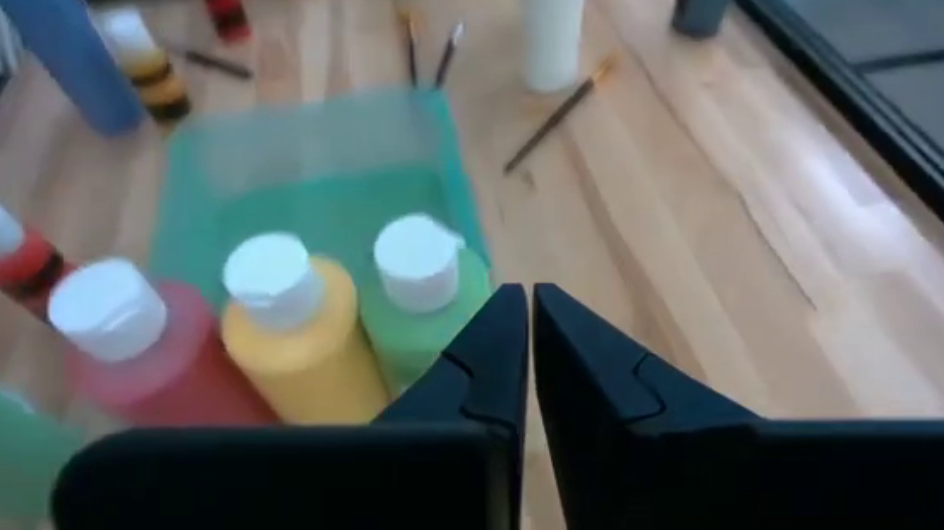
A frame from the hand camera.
The image puts the pink bottle at (151, 367) at a depth of 18.6 cm.
The distance between the lens and the small white cap at (105, 307) is 17.3 cm.
To grasp the small white cap at (105, 307), the gripper must open about 3.4 cm.
The camera is separated from the green bottle at (426, 292) by 19.0 cm.
